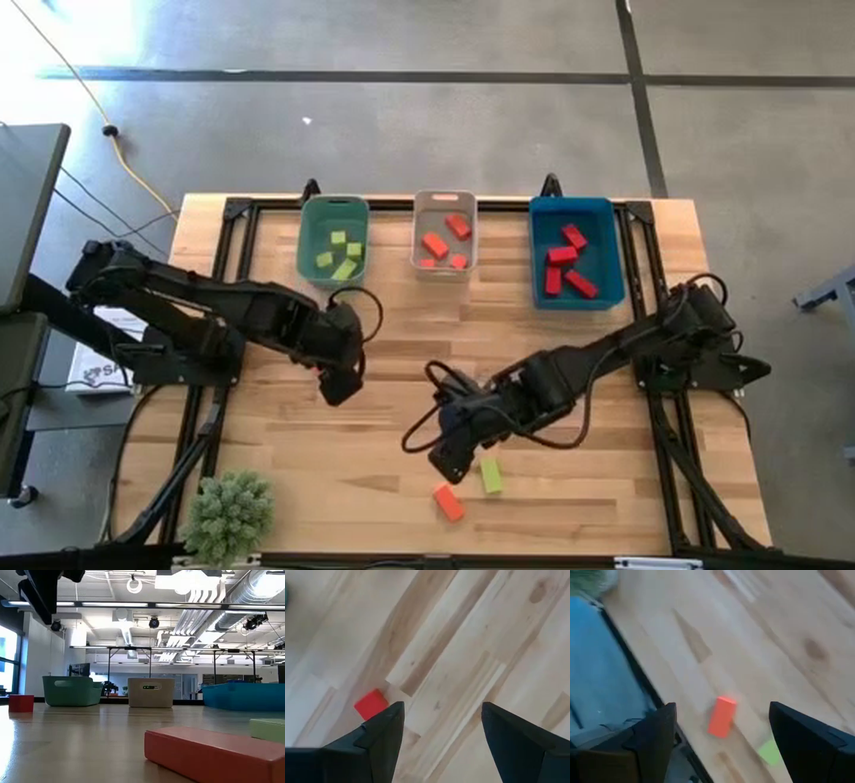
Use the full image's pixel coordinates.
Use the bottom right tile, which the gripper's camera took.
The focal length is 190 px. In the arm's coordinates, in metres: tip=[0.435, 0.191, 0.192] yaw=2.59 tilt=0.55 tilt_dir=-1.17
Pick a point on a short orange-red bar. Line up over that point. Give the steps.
Short orange-red bar: at (721, 716)
Where the gripper would land: (773, 684)
Offset right in the image ~ -0.077 m
Offset up in the image ~ -0.053 m
Image right, in the arm's axes = (cos(yaw), sin(yaw)) = (cos(2.59), sin(2.59)) = (-0.852, 0.524)
Image up, in the arm's axes = (-sin(yaw), cos(yaw)) = (-0.524, -0.852)
Move = offset right * image right + offset up * image up = -0.077 * (-0.852, 0.524) + (-0.053) * (-0.524, -0.852) = (0.093, 0.005) m
Target = tip + move = (0.435, 0.191) + (0.093, 0.005) = (0.528, 0.196) m
Distance to move = sqrt(0.093**2 + 0.005**2) = 0.093 m
Lined up before the move (within 0.02 m)? 0.093 >= 0.02, so no
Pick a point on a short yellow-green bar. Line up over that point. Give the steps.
Short yellow-green bar: at (770, 751)
Where the gripper would land: (773, 684)
Offset right in the image ~ 0.000 m
Offset up in the image ~ -0.097 m
Image right, in the arm's axes = (cos(yaw), sin(yaw)) = (cos(2.59), sin(2.59)) = (-0.852, 0.524)
Image up, in the arm's axes = (-sin(yaw), cos(yaw)) = (-0.524, -0.852)
Move = offset right * image right + offset up * image up = 0.000 * (-0.852, 0.524) + (-0.097) * (-0.524, -0.852) = (0.051, 0.083) m
Target = tip + move = (0.435, 0.191) + (0.051, 0.083) = (0.486, 0.274) m
Distance to move = sqrt(0.051**2 + 0.083**2) = 0.097 m
Lined up before the move (within 0.02 m)? 0.097 >= 0.02, so no
